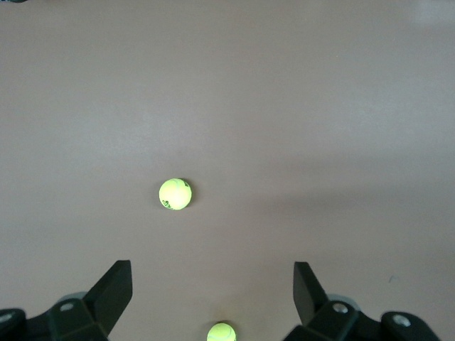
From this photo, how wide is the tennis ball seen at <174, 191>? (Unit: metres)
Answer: Around 0.068 m.
